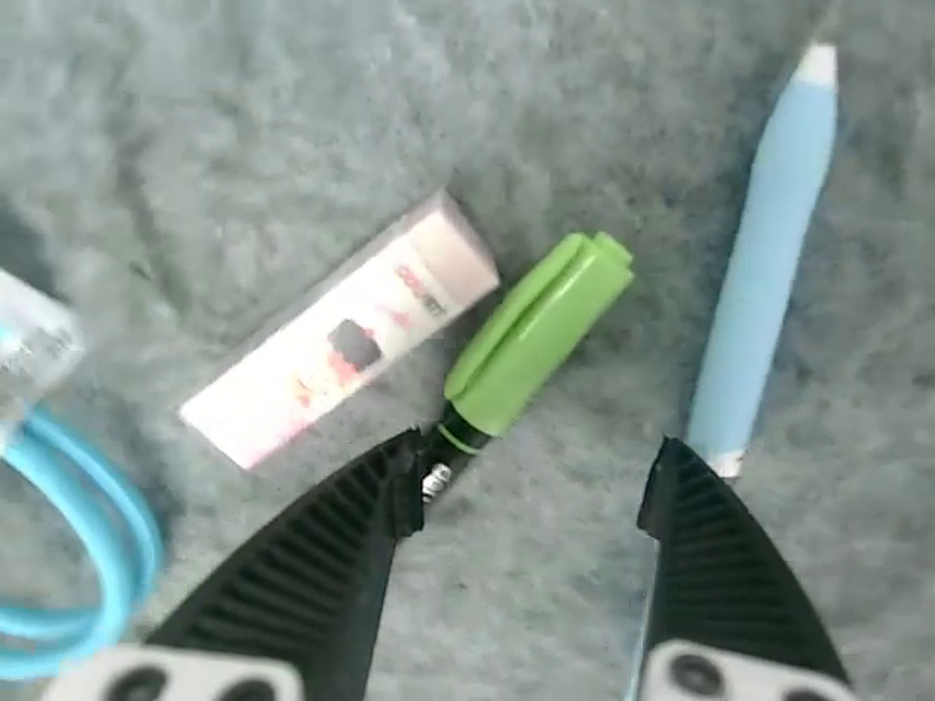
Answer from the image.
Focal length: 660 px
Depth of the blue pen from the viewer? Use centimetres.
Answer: about 11.4 cm
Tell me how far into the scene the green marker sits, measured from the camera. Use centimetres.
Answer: about 11.6 cm
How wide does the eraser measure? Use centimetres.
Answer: about 1.7 cm
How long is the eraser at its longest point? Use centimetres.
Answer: about 6.4 cm
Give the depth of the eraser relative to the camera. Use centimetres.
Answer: about 11.7 cm
